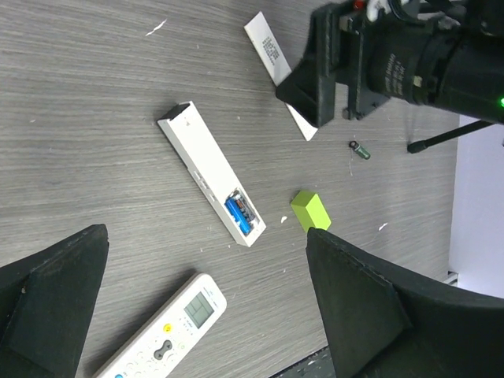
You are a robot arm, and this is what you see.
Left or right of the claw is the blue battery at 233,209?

Right.

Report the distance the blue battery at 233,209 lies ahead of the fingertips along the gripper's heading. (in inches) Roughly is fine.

4 inches.

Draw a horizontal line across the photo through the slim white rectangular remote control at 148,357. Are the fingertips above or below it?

Above.

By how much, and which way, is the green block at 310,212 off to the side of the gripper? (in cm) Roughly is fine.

Right by 12 centimeters.

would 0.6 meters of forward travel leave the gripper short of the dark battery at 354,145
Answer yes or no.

No.

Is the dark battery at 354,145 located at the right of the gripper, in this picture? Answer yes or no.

Yes.

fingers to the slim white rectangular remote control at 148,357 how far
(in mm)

184 millimeters.

